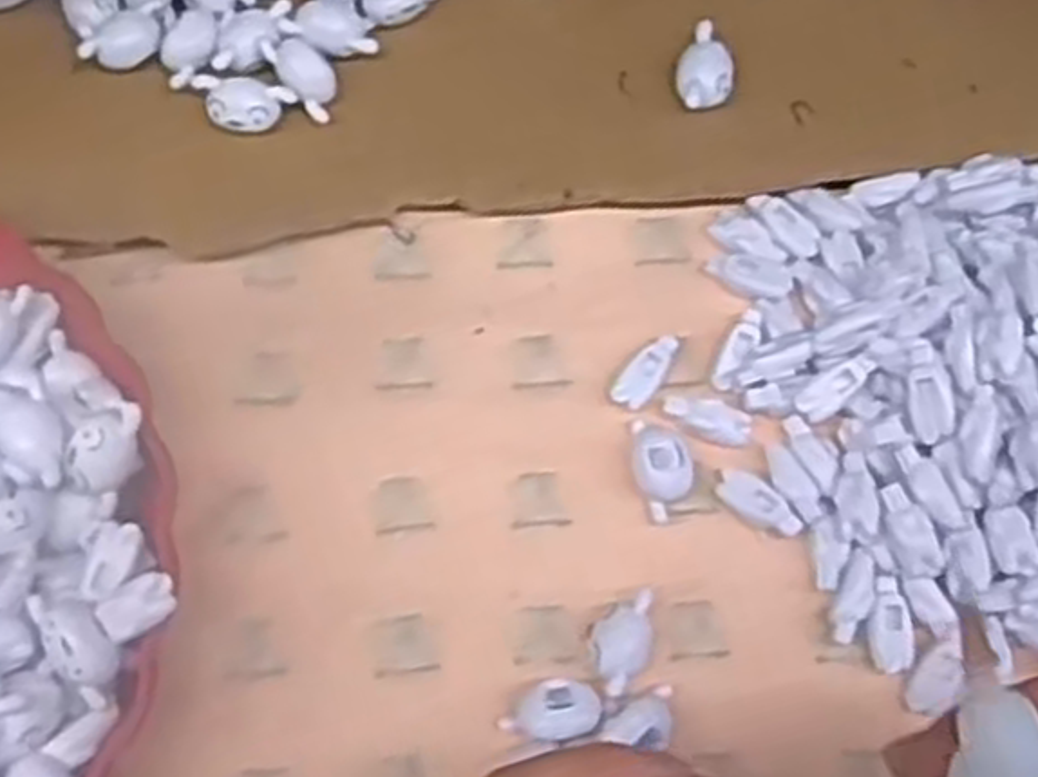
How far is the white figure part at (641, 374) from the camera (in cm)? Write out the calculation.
Edge pixels: (673, 336), (622, 409)
Real span ≈ 2.9 cm
Apparent span = √((673 − 622)² + (409 − 336)²) = 89 px
Focal length ≈ 1310 px
Distance from the camera = focal length × real span / apparent span = 1310 × 2.9 / 89 = 42.7 cm
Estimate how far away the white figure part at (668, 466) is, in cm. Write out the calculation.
Edge pixels: (642, 421), (678, 510)
Real span ≈ 3.0 cm
Apparent span = √((678 − 642)² + (510 − 421)²) = 96 px
Distance from the camera = focal length × real span / apparent span = 1310 × 3.0 / 96 = 40.9 cm
